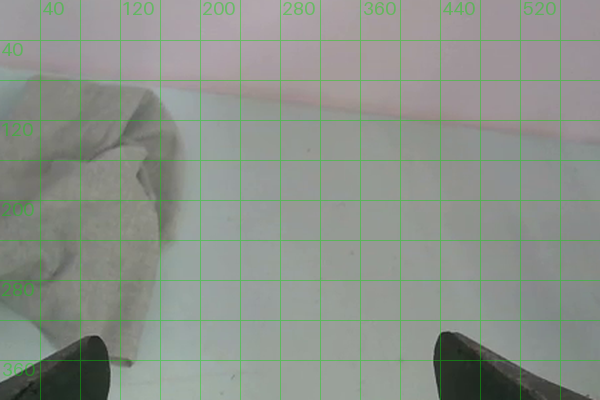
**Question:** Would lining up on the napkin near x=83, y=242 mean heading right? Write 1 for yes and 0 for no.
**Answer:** 0

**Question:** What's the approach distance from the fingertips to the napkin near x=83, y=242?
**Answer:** Moving straight along its axis, the tool tip reaches the level of the napkin near x=83, y=242 after 266mm.

